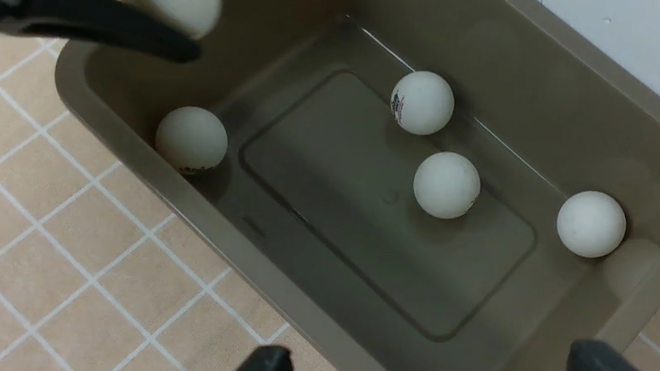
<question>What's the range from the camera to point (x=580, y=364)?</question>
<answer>0.104 m.</answer>
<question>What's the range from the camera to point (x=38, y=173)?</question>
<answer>0.469 m.</answer>
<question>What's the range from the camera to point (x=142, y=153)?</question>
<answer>0.374 m.</answer>
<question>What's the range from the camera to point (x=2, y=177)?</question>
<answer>0.467 m.</answer>
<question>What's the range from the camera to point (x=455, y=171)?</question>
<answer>0.439 m.</answer>
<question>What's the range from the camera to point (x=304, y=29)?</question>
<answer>0.515 m.</answer>
